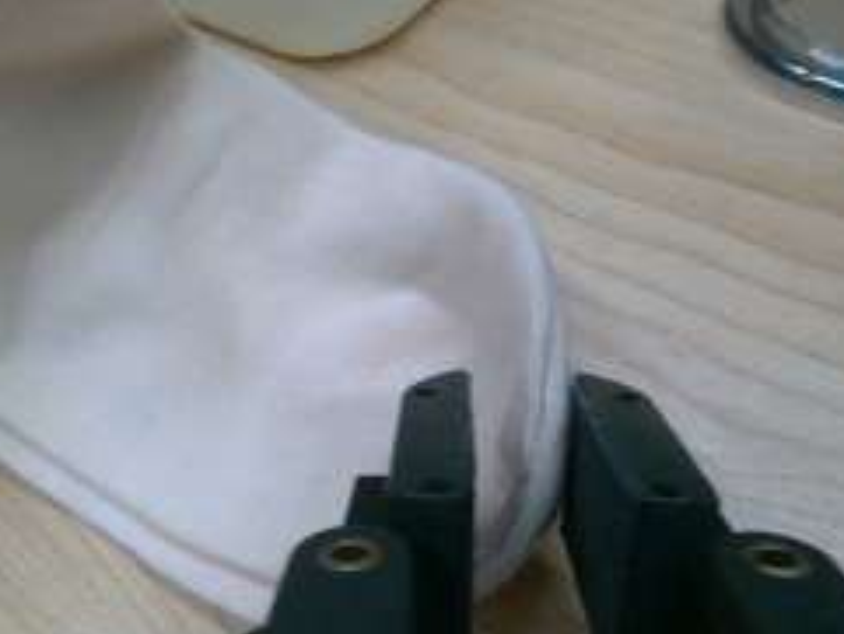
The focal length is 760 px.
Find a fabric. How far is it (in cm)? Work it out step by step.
Location: (54, 218)
Edges: (26, 477), (235, 57)
Span in the image = sqrt((235 - 26)^2 + (477 - 57)^2) = 469 px
Actual span ≈ 8.9 cm
Distance = focal length * actual span / span in the image = 760 * 8.9 / 469 = 14.4 cm
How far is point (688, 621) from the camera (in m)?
0.075
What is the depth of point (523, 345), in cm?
10.4
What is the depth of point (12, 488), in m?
0.133
